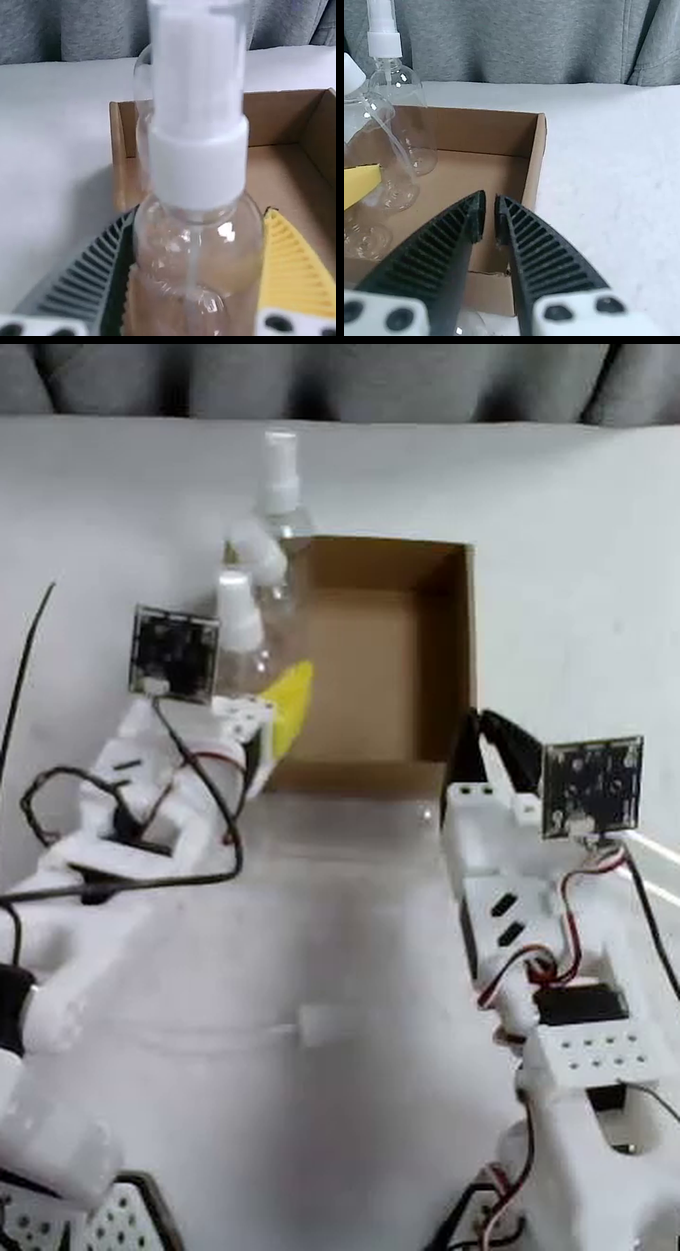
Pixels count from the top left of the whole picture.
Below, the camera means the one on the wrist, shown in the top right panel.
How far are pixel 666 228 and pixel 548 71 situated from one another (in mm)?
297

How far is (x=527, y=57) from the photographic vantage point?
0.47m

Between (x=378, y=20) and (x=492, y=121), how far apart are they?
0.13m

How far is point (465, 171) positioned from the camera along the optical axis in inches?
12.98

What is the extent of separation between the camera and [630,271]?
0.24 meters

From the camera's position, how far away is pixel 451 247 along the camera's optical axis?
0.11 meters

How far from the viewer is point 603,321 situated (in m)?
0.07

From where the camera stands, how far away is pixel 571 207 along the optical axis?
0.29 metres

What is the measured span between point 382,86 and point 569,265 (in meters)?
0.24

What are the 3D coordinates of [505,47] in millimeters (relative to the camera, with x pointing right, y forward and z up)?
(-10, 455, 174)

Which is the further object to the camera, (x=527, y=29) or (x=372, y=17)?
(x=527, y=29)

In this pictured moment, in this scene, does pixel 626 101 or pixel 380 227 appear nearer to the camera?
pixel 380 227

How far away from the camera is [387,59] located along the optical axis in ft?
0.86

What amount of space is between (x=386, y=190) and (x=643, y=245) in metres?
0.22

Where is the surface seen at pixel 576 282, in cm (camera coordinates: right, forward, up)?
(1.8, 8.9, -3.2)

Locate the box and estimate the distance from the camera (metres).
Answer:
(466, 129), 0.331 metres

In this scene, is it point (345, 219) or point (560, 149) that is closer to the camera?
point (345, 219)

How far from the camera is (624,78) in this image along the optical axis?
18.88 inches
